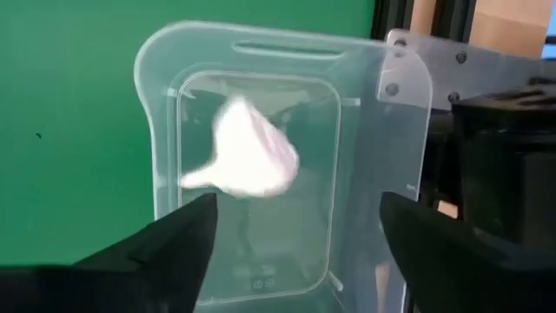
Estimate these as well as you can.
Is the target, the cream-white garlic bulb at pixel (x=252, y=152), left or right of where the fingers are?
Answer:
My answer: left.
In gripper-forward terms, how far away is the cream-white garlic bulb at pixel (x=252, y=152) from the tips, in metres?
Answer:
0.06 m.
